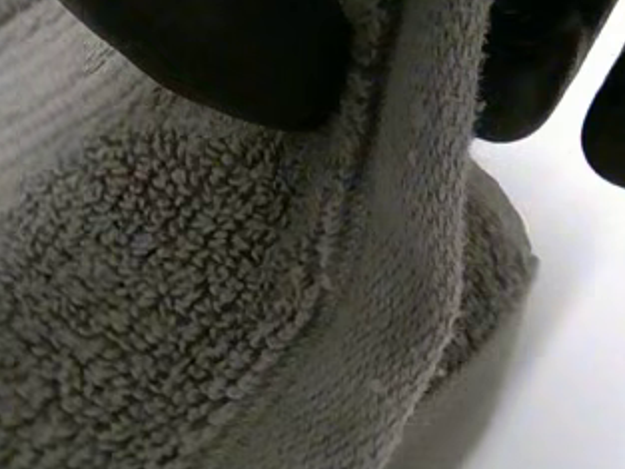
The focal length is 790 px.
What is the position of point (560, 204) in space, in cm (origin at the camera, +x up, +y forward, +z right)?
(0.9, 24.1, 7.8)

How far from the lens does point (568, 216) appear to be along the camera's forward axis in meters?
0.24

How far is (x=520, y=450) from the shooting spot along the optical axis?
18.2 centimetres

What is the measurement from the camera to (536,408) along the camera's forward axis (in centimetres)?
19.1

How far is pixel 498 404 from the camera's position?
0.614 ft

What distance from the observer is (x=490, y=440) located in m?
0.18

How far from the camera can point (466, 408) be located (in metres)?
0.18

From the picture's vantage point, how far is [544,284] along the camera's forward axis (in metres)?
0.22

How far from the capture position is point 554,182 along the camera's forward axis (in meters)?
0.25

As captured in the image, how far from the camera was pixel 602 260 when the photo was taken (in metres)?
0.23
